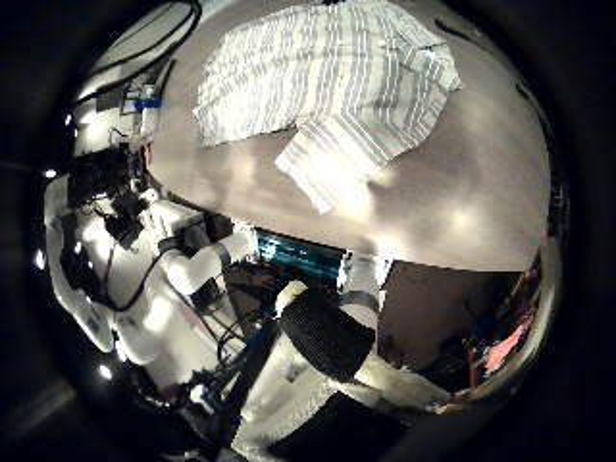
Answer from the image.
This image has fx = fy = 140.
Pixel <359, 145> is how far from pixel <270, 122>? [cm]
20 centimetres.
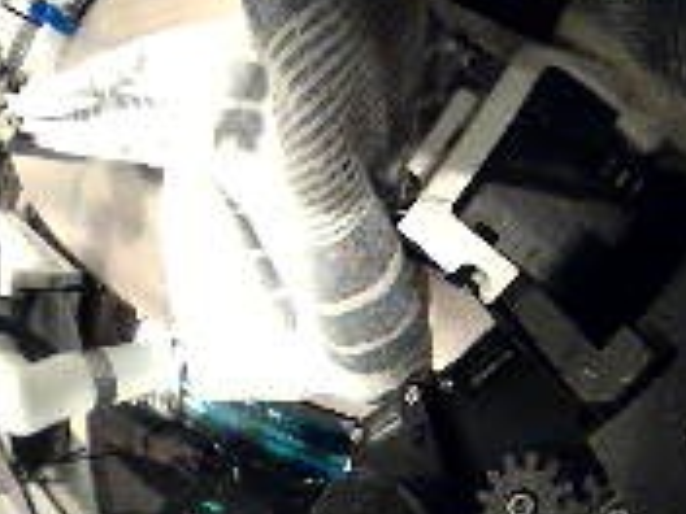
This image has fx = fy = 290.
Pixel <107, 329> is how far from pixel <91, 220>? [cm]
156 centimetres.
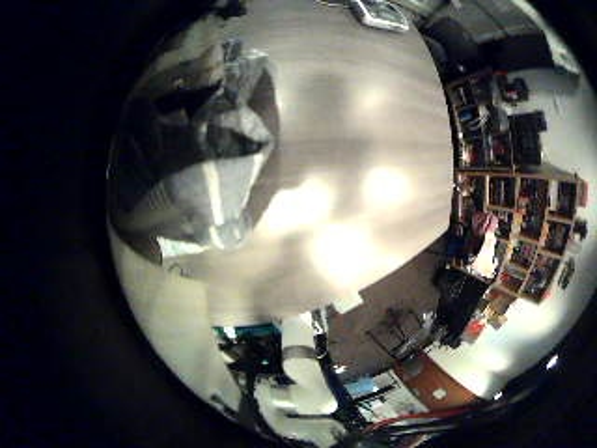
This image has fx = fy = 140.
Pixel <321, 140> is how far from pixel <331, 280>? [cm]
29 centimetres.
